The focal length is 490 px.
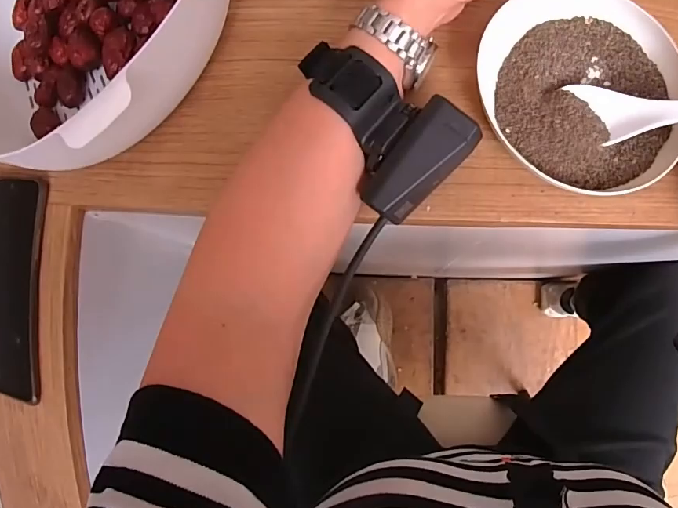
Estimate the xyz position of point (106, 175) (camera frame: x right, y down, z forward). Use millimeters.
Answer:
(-169, -49, 314)

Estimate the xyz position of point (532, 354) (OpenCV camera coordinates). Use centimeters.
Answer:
(40.2, 22.5, 96.5)

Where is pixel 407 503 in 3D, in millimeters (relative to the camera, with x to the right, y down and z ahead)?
(28, 130, 226)

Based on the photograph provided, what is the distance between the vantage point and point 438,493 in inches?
9.06

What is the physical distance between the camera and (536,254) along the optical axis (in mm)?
950

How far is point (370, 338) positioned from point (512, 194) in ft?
2.188

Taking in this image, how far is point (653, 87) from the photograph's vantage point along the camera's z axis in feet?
0.830

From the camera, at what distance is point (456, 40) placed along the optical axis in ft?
0.944

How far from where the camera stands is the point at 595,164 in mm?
250

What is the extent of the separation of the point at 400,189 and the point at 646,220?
0.535 ft

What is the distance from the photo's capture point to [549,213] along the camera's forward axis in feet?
0.885

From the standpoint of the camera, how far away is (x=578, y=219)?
0.267 m

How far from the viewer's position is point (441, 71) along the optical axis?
287mm

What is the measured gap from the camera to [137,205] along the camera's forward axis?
0.310 metres

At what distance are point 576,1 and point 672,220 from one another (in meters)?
0.163
